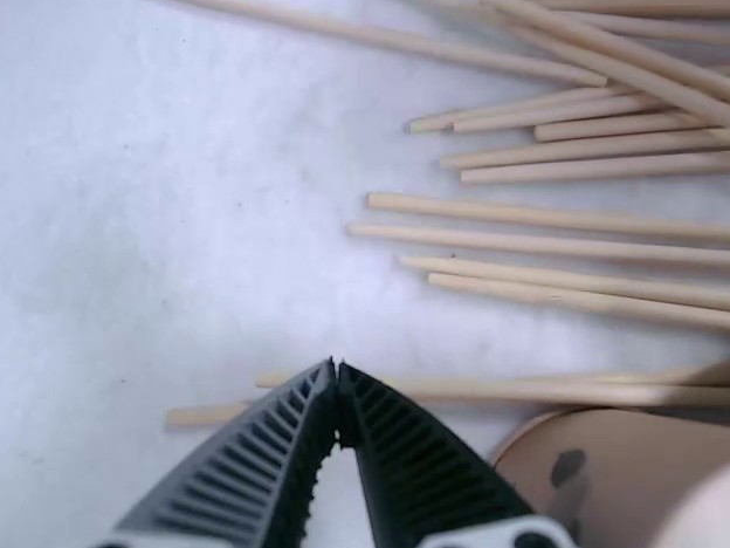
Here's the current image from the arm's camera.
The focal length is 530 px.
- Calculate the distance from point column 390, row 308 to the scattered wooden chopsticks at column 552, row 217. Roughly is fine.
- Around 5 cm.
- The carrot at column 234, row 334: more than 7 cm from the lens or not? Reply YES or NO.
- I can't see the carrot here.
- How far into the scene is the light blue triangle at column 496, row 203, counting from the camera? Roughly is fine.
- The camera can't see the light blue triangle from here.
